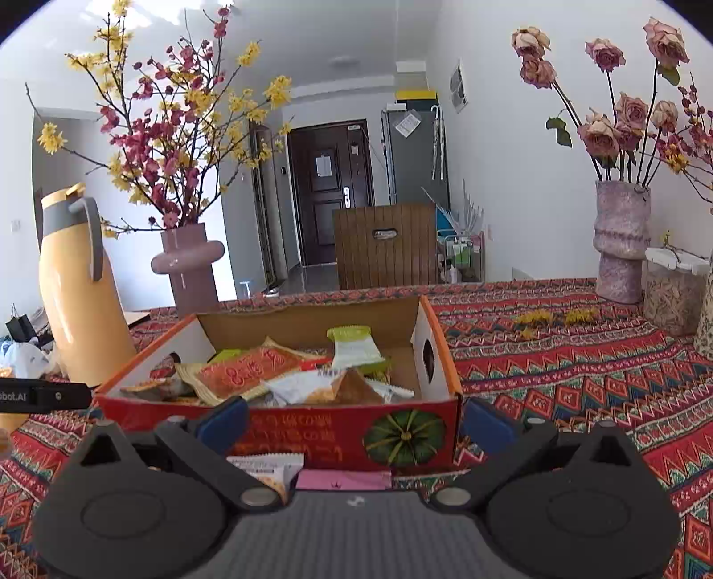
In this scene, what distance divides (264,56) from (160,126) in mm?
3482

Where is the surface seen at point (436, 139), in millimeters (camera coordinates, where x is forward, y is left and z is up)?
(2665, -726, 1675)

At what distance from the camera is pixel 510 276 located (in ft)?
5.00

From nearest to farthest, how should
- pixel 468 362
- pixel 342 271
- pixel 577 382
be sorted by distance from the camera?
pixel 577 382 → pixel 468 362 → pixel 342 271

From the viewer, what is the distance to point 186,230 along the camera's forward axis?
1.715ft

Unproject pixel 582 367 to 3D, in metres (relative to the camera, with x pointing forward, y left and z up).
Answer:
(0.321, -0.263, -0.053)

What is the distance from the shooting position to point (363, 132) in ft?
13.56

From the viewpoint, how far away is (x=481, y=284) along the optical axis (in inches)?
26.92

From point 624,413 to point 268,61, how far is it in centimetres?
410.0

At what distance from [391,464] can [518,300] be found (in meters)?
0.45

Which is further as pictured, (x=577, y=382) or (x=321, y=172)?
(x=321, y=172)

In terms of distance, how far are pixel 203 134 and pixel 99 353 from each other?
1.426 feet

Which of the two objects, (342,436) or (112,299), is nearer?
(342,436)

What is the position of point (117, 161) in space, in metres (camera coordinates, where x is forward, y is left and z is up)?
(0.354, 0.357, 0.238)

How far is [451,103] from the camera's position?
2161mm

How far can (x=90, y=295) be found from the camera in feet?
1.21

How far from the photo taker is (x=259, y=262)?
3.42m

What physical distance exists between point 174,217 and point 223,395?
1.142ft

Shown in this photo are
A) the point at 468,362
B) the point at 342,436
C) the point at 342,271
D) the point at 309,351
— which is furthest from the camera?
the point at 342,271

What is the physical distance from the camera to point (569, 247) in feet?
3.09

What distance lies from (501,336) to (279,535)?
0.44 m

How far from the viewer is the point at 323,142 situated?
4219mm

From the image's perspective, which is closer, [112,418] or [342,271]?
[112,418]
